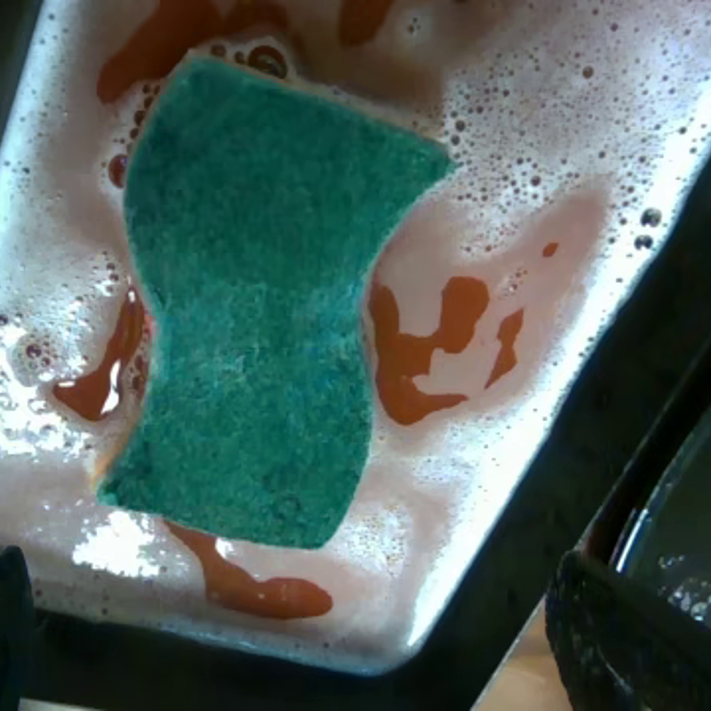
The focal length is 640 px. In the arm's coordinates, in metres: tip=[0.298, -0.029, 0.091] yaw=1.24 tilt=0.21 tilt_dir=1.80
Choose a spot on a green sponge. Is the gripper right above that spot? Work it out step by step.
Green sponge: pixel (275, 186)
Going straight down, the gripper lands at: (236, 391)
Error right in the picture ~ 0.010 m
Error up in the picture ~ 0.051 m
Picture right, in the arm's axes = (cos(yaw), sin(yaw)) = (cos(1.24), sin(1.24)) = (0.325, 0.946)
Picture up, in the arm's axes = (-sin(yaw), cos(yaw)) = (-0.946, 0.325)
Move = error right * picture right + error up * picture up = 0.010 * (0.325, 0.946) + 0.051 * (-0.946, 0.325) = (-0.045, 0.026) m
New position = tip + move = (0.298, -0.029) + (-0.045, 0.026) = (0.253, -0.003) m
Distance to move = sqrt((-0.045)**2 + 0.026**2) = 0.052 m
Lined up (within 0.02 m)? 0.052 >= 0.02, so no
